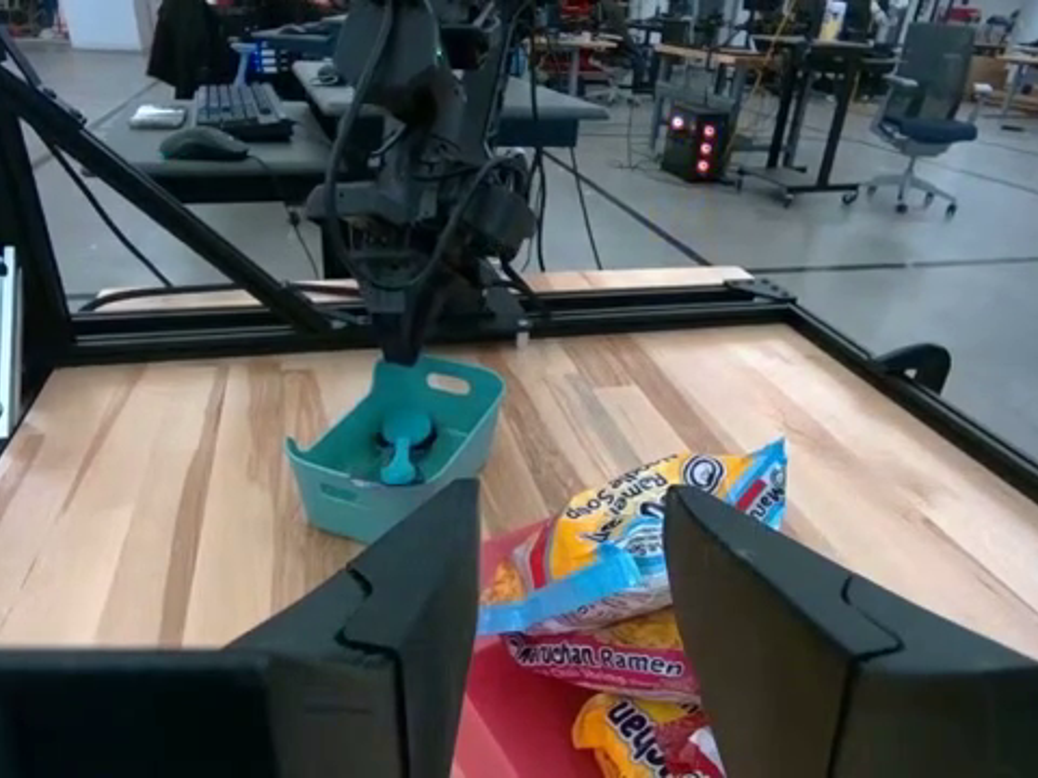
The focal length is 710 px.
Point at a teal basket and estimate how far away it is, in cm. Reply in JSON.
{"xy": [353, 506], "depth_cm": 40.6}
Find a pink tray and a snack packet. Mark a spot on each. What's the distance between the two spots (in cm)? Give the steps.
Pink tray: pixel (522, 705), depth ≈ 34.1 cm
Snack packet: pixel (580, 580), depth ≈ 27.3 cm
Offset in the image plane ≈ 8.2 cm
Depth offset = 34.1 − 27.3 = 6.8 cm
Distance = √(offset in the image plane² + depth offset²) = √(8.2² + 6.8²) = 10.7 cm
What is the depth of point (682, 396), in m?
0.62
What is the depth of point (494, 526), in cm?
46.0
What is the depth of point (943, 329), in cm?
294.1
